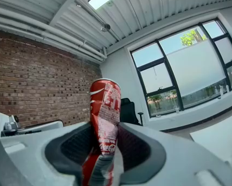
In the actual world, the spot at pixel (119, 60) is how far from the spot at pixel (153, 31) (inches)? 54.1
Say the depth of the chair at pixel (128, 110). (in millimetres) 2158
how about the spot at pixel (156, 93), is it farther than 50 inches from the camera Yes.
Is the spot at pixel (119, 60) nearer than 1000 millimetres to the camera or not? No.
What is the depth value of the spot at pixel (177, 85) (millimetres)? 1967
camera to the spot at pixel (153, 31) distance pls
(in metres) 1.903
